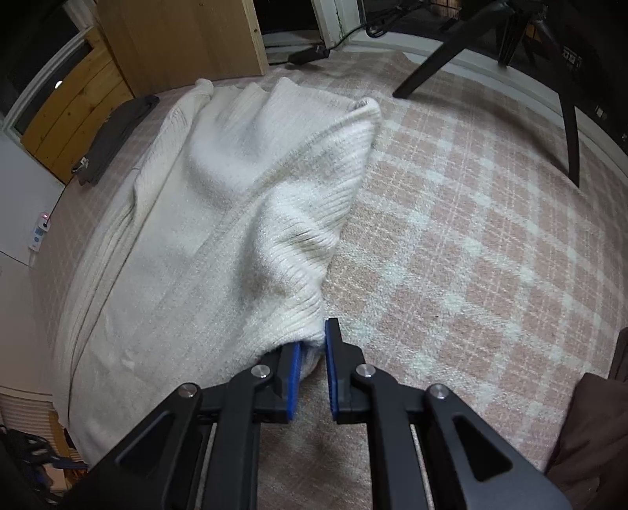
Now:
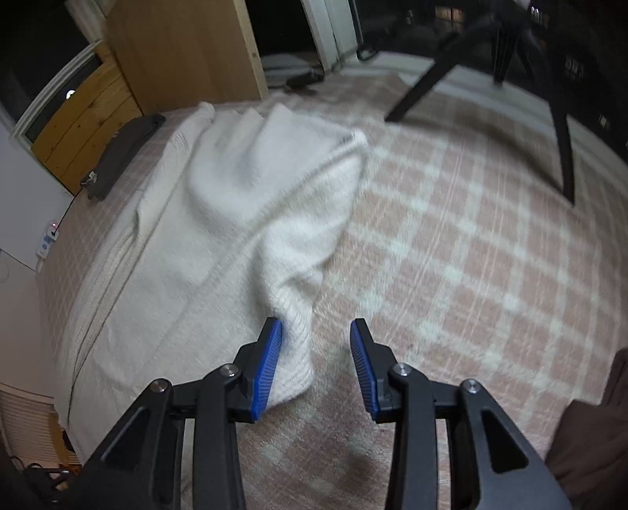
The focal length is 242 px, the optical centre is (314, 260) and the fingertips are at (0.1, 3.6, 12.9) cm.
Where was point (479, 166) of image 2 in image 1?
[489, 143]
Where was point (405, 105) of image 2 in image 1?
[413, 82]
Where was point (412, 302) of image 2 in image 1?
[434, 273]
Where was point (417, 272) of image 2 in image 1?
[438, 243]
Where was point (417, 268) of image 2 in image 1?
[437, 239]
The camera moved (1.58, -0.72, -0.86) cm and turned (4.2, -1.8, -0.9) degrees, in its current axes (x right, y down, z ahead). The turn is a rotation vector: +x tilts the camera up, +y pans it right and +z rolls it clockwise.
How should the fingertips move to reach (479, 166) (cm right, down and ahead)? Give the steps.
Match in image 1: (489, 143)
Lens distortion: too large to triangulate
Depth ≈ 16.1 cm
Right of the camera ≈ 14.2 cm
Down from the camera ≈ -8.2 cm
Offset = (right, down, depth) - fingertips = (14.2, -8.2, 16.1) - (0.1, 3.6, 12.9) = (14.1, -11.8, 3.2) cm
Would the fingertips close on that exact spot? no
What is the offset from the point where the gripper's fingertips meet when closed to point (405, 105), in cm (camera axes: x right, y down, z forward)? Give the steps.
Match in image 1: (413, 82)
Lens distortion: too large to triangulate
Depth ≈ 18.1 cm
Right of the camera ≈ 8.6 cm
Down from the camera ≈ -14.6 cm
Offset = (right, down, depth) - fingertips = (8.6, -14.6, 18.1) - (0.1, 3.6, 12.9) = (8.5, -18.2, 5.2) cm
Would the fingertips close on that exact spot? no
